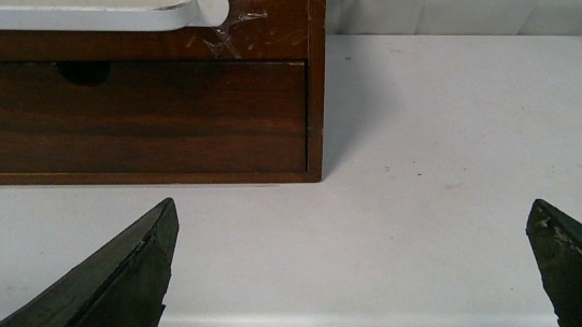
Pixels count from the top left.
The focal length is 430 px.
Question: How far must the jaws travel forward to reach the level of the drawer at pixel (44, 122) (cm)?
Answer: 21.0 centimeters

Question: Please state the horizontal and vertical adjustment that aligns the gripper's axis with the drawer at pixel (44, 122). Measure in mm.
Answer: left 217 millimeters, then down 104 millimeters

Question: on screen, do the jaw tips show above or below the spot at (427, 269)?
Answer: above

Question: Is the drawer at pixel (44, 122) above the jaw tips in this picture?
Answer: yes

